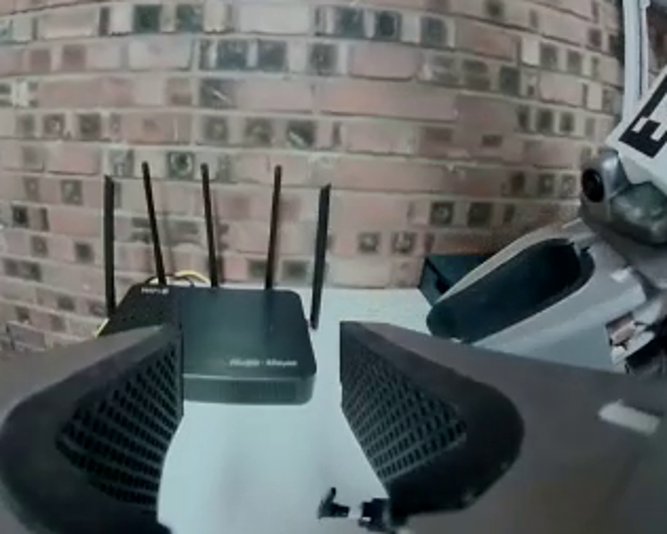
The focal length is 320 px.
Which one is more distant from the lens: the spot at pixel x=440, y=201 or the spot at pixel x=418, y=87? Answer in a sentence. Between the spot at pixel x=418, y=87 and the spot at pixel x=440, y=201, the one that lies farther from the camera is the spot at pixel x=440, y=201.
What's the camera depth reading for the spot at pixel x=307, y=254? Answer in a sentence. From where the picture was taken, the spot at pixel x=307, y=254 is about 548 mm away.
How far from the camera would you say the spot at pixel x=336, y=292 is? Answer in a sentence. The spot at pixel x=336, y=292 lies at roughly 578 mm from the camera.
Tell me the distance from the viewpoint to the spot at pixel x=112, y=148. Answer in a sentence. The spot at pixel x=112, y=148 sits 408 mm from the camera.
